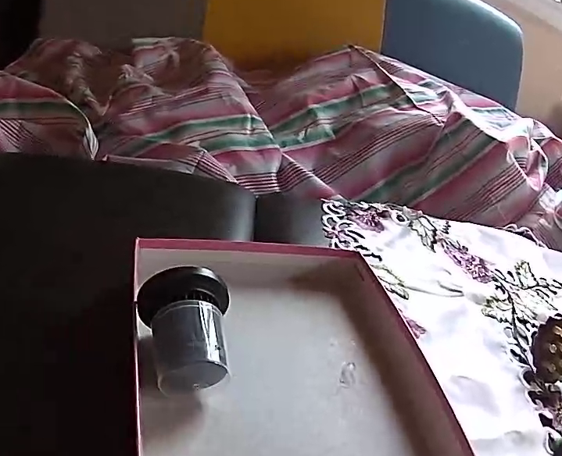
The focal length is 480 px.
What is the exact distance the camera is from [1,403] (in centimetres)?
23.5

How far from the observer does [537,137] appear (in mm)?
846

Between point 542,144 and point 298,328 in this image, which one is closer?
point 298,328

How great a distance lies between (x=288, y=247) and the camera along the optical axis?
1.277ft

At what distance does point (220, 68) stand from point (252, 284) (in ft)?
1.789

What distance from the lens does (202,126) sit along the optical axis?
69.7 cm

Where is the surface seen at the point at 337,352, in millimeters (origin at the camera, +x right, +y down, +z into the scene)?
(42, 87, 335)

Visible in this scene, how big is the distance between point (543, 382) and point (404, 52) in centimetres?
80.9

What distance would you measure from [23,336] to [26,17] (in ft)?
3.261

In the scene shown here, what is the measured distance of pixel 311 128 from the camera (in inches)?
30.70

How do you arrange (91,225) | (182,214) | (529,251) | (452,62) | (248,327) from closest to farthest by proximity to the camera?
(248,327) < (91,225) < (182,214) < (529,251) < (452,62)

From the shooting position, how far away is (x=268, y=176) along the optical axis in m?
0.701

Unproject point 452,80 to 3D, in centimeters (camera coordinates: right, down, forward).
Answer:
(40.9, -35.2, 103.5)

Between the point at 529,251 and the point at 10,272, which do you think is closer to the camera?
the point at 10,272

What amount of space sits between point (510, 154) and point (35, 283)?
689mm

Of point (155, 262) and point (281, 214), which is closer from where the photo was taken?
point (155, 262)

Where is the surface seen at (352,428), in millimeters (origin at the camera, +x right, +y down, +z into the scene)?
(49, 120, 279)

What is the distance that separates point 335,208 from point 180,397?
13.09 inches

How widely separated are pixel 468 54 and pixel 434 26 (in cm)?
10.0

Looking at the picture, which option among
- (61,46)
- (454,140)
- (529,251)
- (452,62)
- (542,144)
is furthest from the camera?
(452,62)

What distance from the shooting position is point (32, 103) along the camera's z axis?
0.602 meters

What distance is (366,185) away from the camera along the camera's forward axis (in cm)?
75.0

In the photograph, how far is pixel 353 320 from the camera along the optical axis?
373 millimetres
